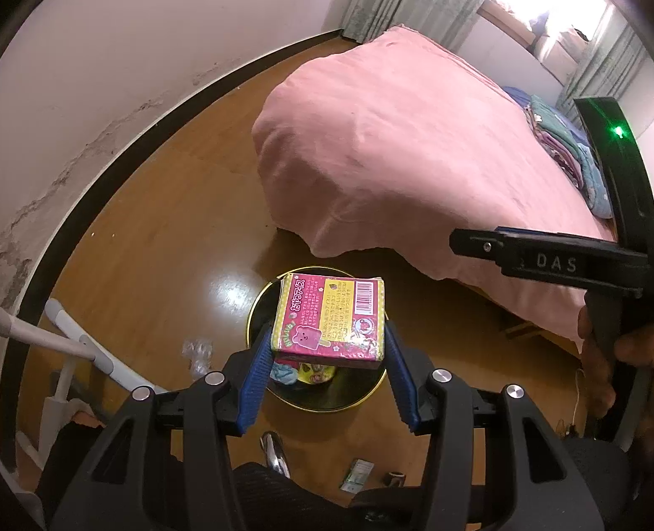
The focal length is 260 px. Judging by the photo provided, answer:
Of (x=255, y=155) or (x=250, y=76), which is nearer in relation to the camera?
(x=255, y=155)

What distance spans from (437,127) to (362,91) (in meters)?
0.183

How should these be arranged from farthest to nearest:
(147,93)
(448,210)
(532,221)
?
(147,93) > (532,221) > (448,210)

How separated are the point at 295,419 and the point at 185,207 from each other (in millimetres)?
651

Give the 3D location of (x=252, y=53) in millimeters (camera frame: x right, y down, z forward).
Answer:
(-376, -1071, 936)

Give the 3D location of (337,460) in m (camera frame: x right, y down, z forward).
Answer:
(0.026, 0.486, 0.507)

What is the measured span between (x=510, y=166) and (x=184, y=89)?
3.747 feet

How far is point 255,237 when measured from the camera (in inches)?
27.10

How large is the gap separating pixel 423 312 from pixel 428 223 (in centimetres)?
41.0

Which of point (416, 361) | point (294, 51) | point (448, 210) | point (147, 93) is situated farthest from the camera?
point (294, 51)

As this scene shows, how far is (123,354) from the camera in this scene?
0.459 meters

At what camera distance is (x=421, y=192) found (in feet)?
1.159

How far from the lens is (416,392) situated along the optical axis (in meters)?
0.072

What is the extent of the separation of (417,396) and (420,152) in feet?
1.306

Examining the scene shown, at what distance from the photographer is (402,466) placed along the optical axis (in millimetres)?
531

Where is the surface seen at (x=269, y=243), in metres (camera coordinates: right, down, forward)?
(-0.156, -0.060, 0.692)

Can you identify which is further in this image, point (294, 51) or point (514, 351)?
point (294, 51)

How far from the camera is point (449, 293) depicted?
2.546 ft

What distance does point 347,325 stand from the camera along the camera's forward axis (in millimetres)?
112

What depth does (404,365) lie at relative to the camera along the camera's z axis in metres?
0.087

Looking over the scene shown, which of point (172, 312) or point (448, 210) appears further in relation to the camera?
point (172, 312)

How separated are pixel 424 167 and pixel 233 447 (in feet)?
2.254

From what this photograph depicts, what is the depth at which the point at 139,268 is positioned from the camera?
0.556 m
